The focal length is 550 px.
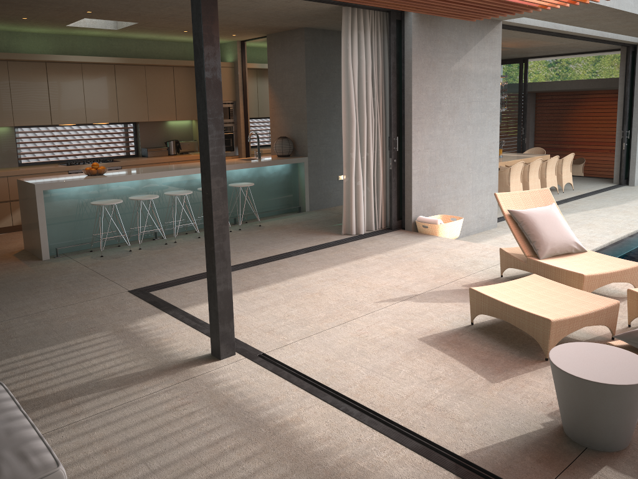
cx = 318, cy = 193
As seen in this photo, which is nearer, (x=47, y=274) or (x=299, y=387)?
(x=299, y=387)

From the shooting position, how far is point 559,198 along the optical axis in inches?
450

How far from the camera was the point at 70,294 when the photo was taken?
17.1ft

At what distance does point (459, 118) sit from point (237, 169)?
338 cm

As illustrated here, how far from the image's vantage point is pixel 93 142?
31.0 ft

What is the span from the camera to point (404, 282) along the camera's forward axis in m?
5.35

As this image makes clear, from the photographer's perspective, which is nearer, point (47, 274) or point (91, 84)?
point (47, 274)

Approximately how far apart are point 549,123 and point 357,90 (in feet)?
45.4

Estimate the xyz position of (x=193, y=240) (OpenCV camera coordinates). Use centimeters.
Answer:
(-166, 62, 726)

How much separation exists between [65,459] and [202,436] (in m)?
0.66

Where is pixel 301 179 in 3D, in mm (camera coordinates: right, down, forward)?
(-282, -229, 9063)

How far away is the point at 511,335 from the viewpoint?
4.06m

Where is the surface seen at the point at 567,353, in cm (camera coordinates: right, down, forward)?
(130, 84, 288)

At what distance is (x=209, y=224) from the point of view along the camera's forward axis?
3636 mm

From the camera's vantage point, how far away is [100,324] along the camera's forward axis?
444 cm

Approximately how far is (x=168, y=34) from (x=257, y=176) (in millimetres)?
2872

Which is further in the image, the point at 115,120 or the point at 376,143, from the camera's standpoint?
the point at 115,120

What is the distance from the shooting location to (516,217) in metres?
5.26

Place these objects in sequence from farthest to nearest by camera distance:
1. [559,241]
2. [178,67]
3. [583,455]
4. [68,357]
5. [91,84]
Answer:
[178,67] → [91,84] → [559,241] → [68,357] → [583,455]

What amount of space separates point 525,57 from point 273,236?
36.1 ft

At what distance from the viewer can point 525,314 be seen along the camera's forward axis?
12.4 feet

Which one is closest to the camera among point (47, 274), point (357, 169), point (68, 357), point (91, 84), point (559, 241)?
point (68, 357)

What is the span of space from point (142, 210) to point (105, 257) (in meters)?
1.02
